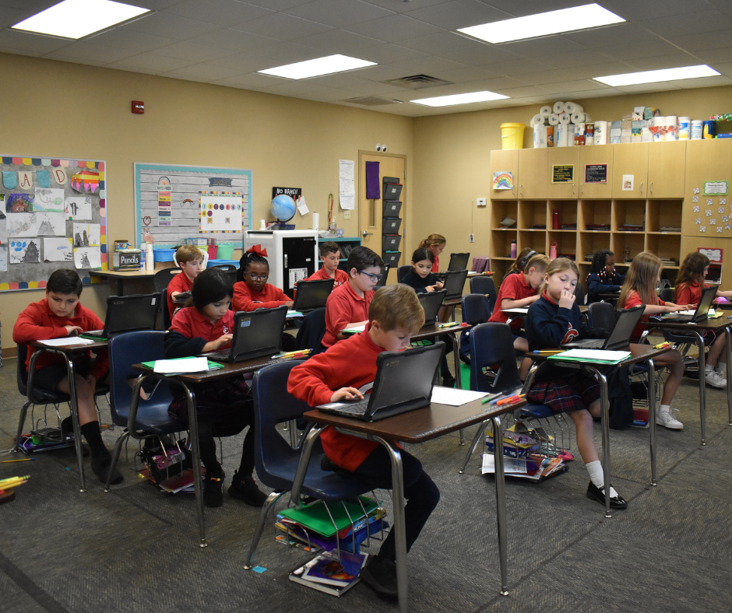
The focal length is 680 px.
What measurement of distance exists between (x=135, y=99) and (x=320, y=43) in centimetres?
230

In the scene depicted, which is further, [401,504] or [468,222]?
[468,222]

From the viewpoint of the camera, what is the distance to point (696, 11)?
16.3 ft

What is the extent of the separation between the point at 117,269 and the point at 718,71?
6.53 m

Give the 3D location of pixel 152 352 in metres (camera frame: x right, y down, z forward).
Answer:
(-1.08, 0.23, 3.44)

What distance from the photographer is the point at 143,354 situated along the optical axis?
3398 mm

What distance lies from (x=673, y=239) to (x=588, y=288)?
2.49 m

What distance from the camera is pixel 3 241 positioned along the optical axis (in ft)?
20.4

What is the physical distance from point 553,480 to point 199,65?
17.3 ft

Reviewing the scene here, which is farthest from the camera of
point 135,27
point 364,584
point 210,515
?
point 135,27

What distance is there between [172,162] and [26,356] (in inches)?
165

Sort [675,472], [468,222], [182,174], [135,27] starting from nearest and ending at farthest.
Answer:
[675,472] → [135,27] → [182,174] → [468,222]

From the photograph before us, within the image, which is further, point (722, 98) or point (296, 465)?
point (722, 98)

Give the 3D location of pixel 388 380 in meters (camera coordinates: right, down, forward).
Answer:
(0.07, 0.23, 2.10)

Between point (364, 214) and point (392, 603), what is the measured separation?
25.4 ft

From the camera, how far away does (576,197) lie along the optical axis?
8.59 m

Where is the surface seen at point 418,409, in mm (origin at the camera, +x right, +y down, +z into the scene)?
(176, 345, 2270)

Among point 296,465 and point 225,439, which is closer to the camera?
point 296,465

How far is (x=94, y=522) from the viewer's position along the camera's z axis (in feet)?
9.93

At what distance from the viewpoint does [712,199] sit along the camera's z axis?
754cm

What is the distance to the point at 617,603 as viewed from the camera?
2393 mm

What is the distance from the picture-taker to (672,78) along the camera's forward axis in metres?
7.38

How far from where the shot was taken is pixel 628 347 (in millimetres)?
3512
